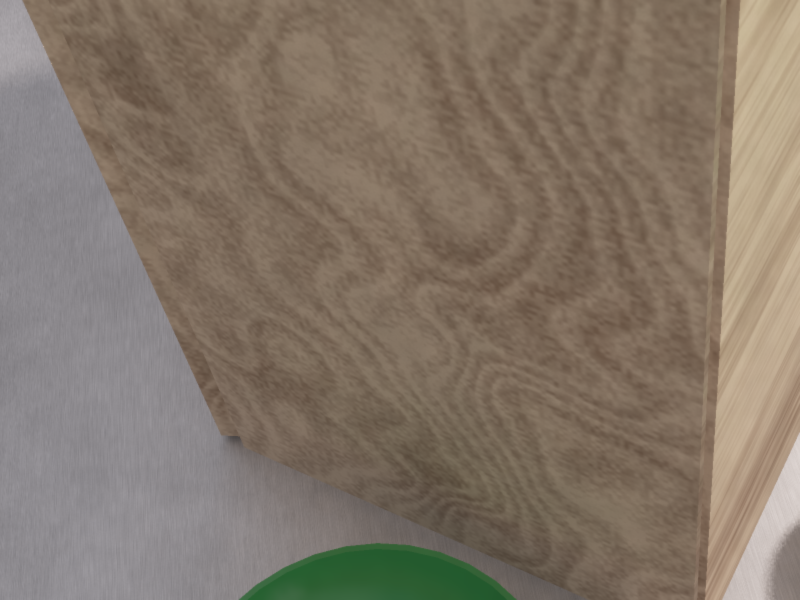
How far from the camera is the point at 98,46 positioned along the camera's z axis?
0.496 meters

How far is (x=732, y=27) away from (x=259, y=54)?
0.547 feet

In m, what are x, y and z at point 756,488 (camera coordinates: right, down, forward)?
(0.158, 0.084, 0.614)

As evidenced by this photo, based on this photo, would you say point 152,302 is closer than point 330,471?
No

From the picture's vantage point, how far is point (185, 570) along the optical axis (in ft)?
2.238

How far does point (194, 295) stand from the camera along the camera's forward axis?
2.011ft

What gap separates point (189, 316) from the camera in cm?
63.3

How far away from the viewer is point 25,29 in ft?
3.169

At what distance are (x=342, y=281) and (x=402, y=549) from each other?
15.5cm

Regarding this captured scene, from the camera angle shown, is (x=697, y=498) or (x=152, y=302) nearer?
(x=697, y=498)

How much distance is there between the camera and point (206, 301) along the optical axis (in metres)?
0.611

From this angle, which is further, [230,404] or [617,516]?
[230,404]

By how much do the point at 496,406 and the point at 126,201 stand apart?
0.584 ft

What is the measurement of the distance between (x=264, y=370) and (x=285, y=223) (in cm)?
12.9

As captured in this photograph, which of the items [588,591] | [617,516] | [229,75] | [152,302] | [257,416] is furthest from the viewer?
[152,302]

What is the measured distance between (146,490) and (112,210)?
0.674ft

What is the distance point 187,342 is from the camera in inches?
25.98

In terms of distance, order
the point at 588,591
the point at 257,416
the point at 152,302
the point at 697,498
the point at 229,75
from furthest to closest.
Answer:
the point at 152,302
the point at 257,416
the point at 588,591
the point at 697,498
the point at 229,75

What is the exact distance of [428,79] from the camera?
0.413 meters

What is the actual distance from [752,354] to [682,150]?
0.144 metres

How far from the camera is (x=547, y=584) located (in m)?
0.649

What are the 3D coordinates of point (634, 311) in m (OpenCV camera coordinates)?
(0.076, 0.004, 0.449)

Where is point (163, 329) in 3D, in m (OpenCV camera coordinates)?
(-0.133, 0.017, 0.779)
